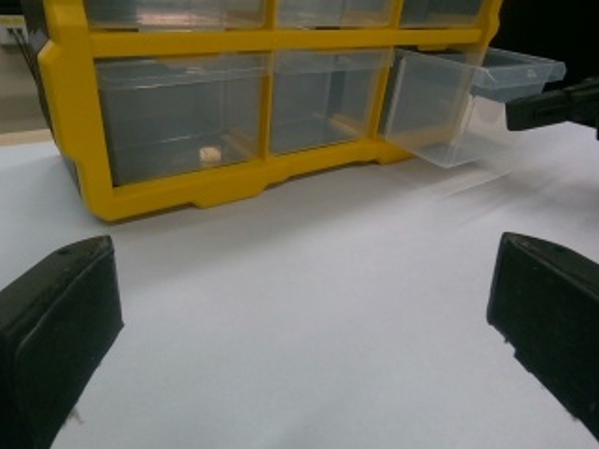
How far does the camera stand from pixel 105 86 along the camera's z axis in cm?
22.2

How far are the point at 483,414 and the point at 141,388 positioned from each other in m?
0.148

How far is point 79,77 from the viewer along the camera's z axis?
20.9 centimetres

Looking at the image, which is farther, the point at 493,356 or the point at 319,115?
the point at 319,115

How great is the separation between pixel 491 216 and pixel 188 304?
0.251m

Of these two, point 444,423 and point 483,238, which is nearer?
point 444,423

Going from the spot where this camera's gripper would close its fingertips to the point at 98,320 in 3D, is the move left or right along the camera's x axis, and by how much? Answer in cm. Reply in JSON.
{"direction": "left", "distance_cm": 3.8}

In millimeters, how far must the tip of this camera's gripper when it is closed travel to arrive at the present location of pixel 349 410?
96

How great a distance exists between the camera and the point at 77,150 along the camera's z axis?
0.744ft

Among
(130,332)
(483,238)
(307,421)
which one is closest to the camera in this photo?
(307,421)

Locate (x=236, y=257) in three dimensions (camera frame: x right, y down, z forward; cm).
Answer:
(-4.0, 2.1, 25.6)

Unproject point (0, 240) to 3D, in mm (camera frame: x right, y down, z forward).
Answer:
(-191, 10, 243)

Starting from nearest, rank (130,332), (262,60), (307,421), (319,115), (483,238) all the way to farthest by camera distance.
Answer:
1. (307,421)
2. (130,332)
3. (262,60)
4. (483,238)
5. (319,115)

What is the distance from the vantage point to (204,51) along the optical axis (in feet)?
0.806

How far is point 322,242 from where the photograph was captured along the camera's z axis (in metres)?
0.281

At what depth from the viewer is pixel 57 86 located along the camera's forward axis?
0.205 m

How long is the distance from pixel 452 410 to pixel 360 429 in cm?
4.3

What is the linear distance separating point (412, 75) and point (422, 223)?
5.06 inches

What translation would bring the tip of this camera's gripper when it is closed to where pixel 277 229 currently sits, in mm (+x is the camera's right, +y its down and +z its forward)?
(-15, -4, 174)

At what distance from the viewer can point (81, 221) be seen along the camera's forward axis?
0.270 m

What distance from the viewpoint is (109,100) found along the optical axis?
23.8cm

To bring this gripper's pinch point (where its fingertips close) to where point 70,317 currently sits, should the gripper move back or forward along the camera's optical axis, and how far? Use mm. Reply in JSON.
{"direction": "back", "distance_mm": 48}

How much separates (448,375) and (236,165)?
7.91 inches

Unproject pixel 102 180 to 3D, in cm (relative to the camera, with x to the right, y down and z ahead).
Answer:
(-12.4, -2.8, 24.4)

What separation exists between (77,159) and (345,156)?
222 millimetres

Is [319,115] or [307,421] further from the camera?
[319,115]

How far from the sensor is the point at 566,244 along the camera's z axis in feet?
1.031
